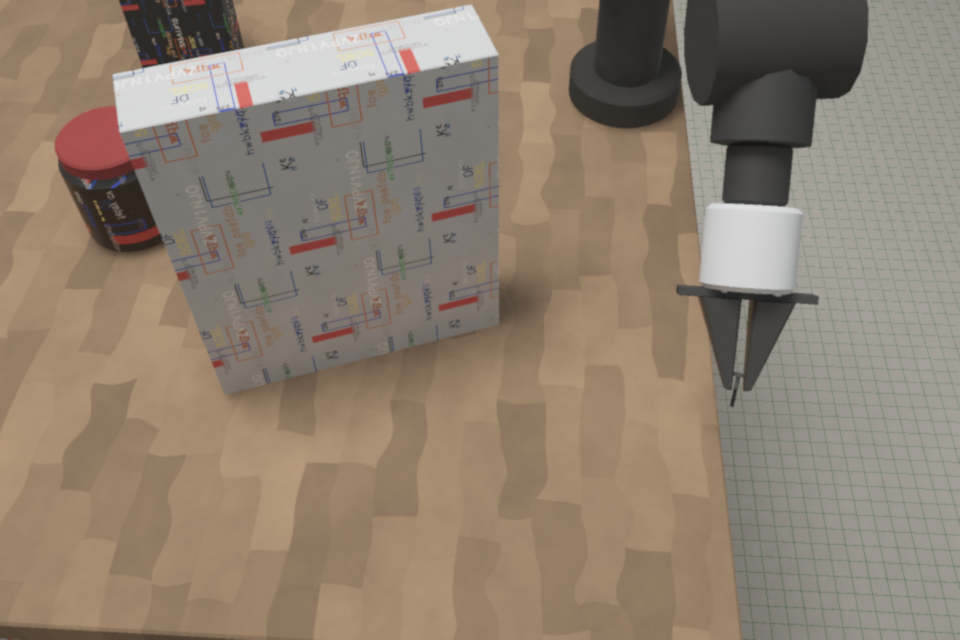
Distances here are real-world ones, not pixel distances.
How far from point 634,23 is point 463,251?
1.034 feet

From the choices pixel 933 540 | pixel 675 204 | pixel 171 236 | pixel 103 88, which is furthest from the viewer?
pixel 933 540

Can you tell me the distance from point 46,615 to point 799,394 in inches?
55.77

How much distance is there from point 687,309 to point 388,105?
1.112 feet

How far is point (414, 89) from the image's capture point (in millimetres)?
590

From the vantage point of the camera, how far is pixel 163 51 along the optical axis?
952 millimetres

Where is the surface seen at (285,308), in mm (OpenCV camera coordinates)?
(-143, -8, 705)

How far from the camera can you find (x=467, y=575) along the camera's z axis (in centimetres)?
66.4

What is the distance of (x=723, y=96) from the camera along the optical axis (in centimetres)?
61.0

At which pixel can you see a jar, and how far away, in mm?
(105, 182), 790 mm

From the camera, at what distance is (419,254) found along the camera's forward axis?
2.314 feet

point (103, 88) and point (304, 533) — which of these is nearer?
point (304, 533)

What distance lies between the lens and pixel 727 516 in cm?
68.9

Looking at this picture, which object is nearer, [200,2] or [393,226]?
[393,226]

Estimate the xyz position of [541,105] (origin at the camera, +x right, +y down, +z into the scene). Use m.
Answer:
(0.063, -0.218, 0.976)

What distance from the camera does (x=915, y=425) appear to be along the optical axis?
5.624 feet

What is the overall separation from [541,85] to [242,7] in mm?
365

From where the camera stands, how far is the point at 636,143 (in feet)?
3.078
